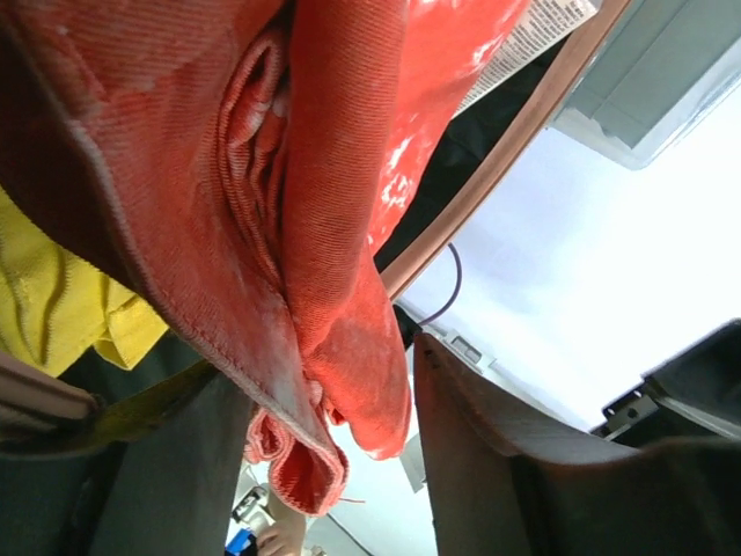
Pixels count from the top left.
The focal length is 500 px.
If someone blew on the red cloth @ (205, 133) from the side facing away from the middle of the photo, which way would it drift in the image, left or right?
right
Suppose the image is mirrored across its vertical midline. Is the red cloth @ (205, 133) then left or right of centre?
right
